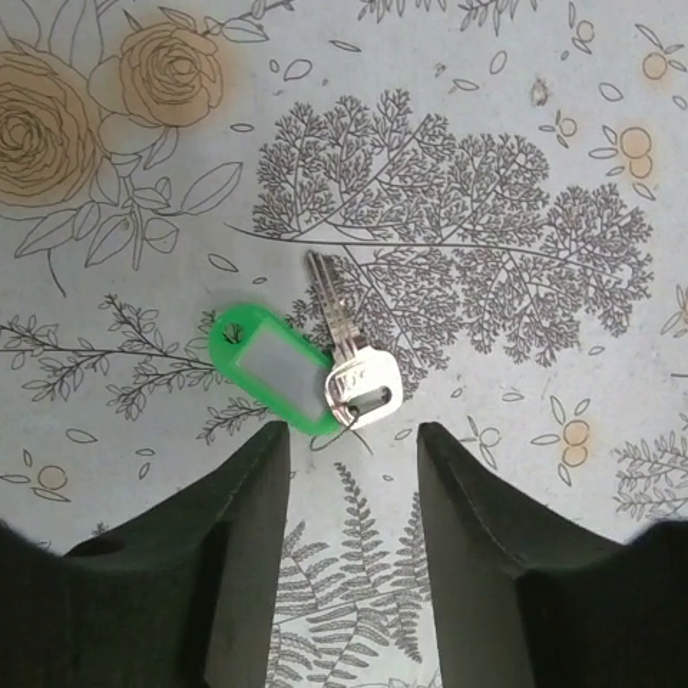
**Question:** Given a maximum jaw aperture of 1 centimetre, is the green plastic key tag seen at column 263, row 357 too wide to be grasped between the jaws?
**Answer:** Yep.

**Question:** Relative to the green plastic key tag seen at column 263, row 357, how far left/right, up/down and forward/back is the metal key seen at column 364, row 393, using the camera's directions? In centimetres, please.
**Answer:** 2.9 centimetres right, 1.1 centimetres down, 0.9 centimetres forward.

